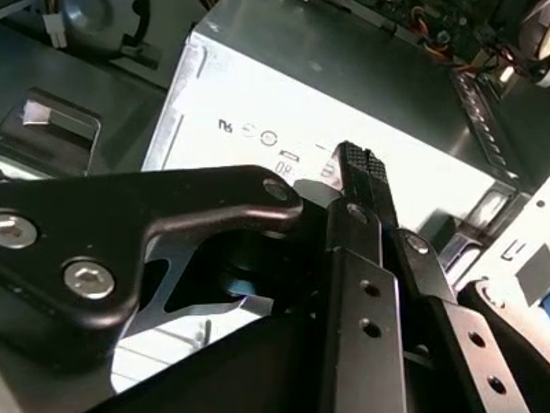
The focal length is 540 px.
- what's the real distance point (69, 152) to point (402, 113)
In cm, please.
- 13.6 cm.
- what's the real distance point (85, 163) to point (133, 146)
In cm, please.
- 7.0 cm.
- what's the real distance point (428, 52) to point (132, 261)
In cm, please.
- 28.0 cm.
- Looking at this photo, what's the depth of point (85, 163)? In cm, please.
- 22.9 cm.
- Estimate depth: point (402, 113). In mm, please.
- 220 mm.
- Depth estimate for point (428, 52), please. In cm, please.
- 31.6 cm.
